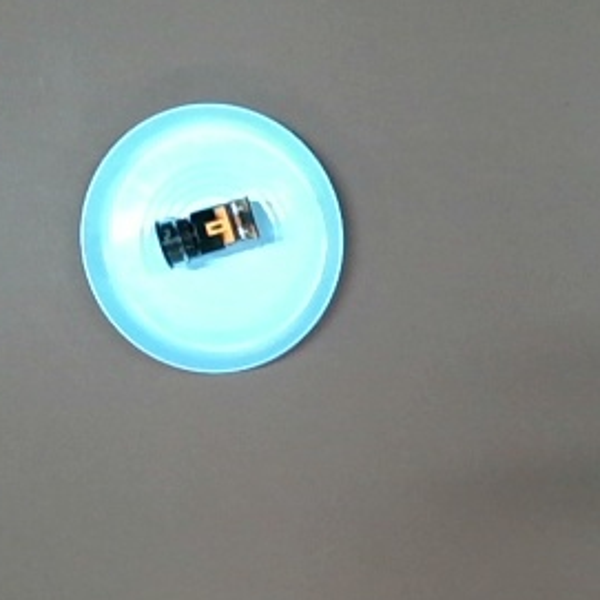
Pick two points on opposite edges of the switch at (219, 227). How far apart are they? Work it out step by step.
Actual span: about 6.9 cm
Endpoints: (160, 246), (255, 216)
Span in pixels = sqrt((255 - 160)^2 + (246 - 216)^2) = 100 px
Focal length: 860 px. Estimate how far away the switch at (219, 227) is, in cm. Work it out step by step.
Distance from the camera = focal length * actual span / span in pixels = 860 * 6.9 / 100 = 59.3 cm
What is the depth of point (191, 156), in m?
0.60
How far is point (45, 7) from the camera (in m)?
0.59
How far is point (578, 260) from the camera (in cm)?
61.2
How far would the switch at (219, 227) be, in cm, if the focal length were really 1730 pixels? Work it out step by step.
Distance from the camera = focal length * actual span / span in pixels = 1730 * 6.9 / 100 = 119.4 cm
